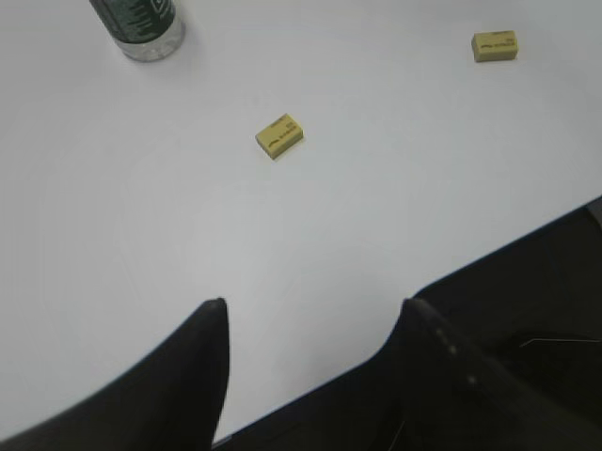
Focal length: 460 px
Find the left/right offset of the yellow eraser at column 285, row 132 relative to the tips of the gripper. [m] Left by 0.017 m
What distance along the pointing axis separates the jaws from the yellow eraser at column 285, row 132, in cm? About 25.6 cm
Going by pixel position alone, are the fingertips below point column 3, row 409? No
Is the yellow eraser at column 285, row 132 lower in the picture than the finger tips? No
